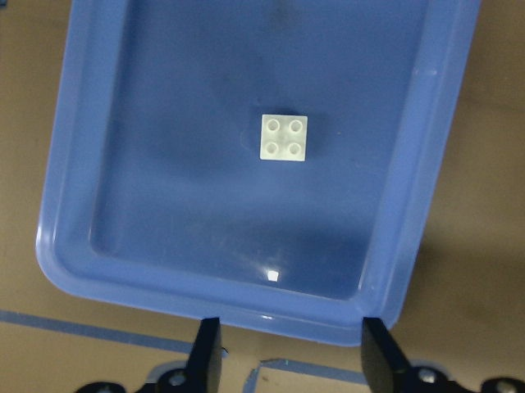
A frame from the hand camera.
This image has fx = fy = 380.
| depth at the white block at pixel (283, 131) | 27.1cm |
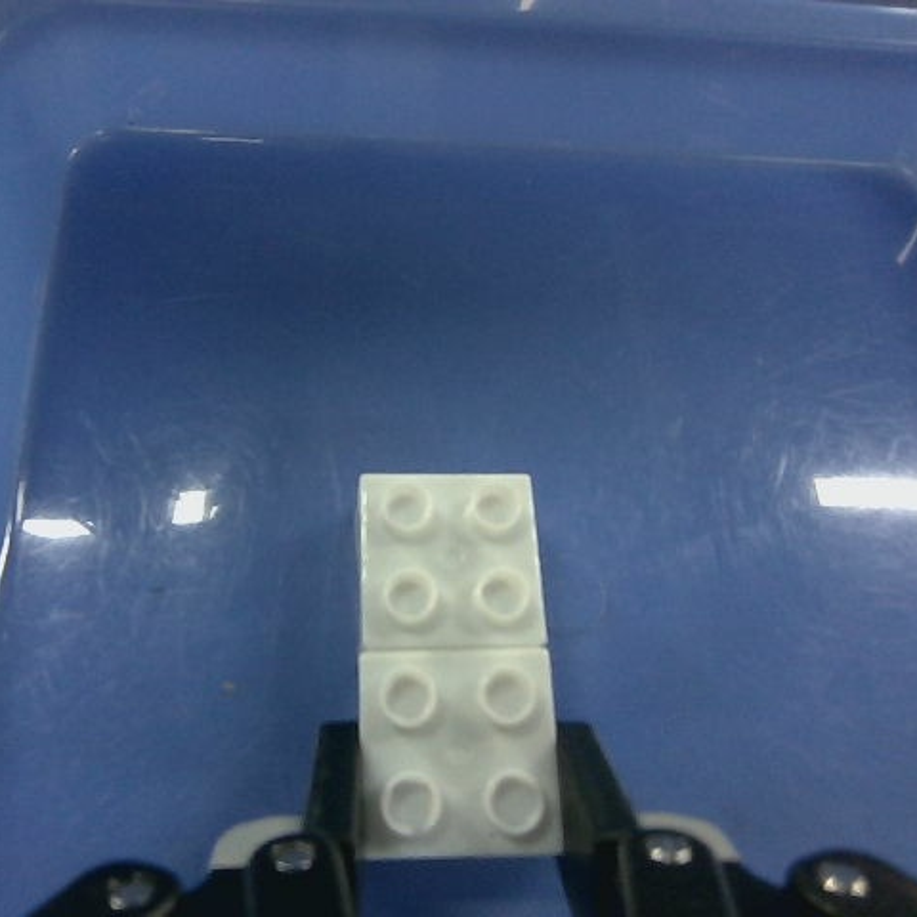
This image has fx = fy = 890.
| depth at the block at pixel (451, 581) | 15.5cm |
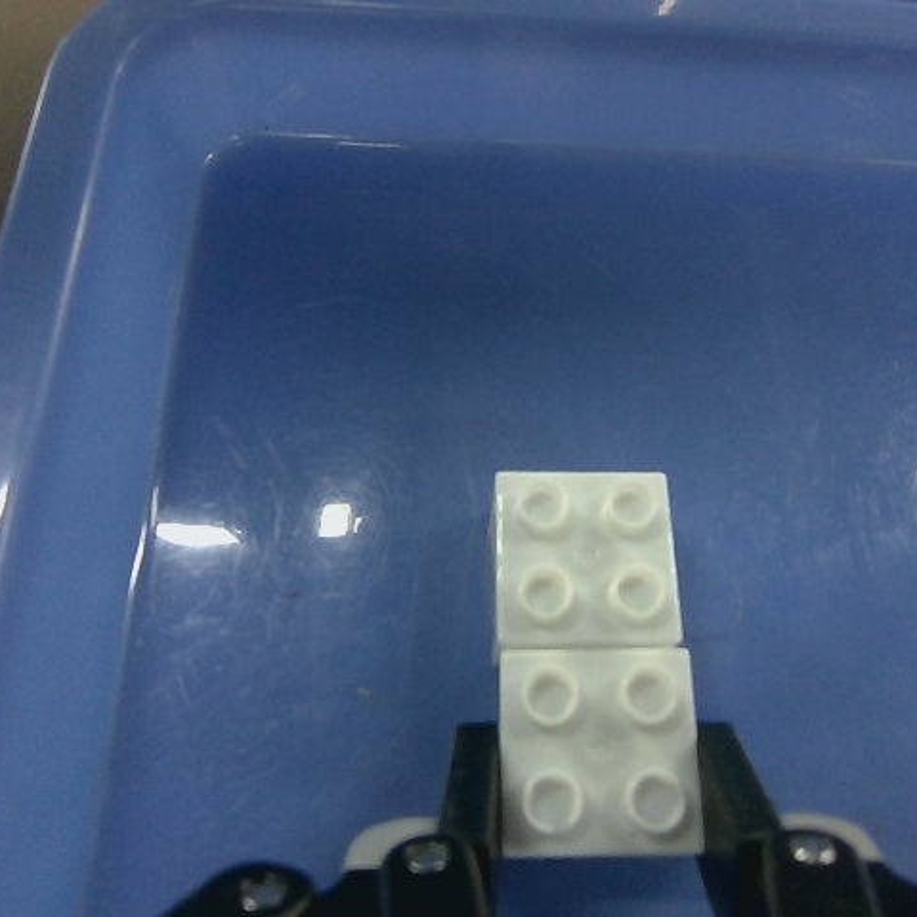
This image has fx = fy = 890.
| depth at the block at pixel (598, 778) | 14.2cm |
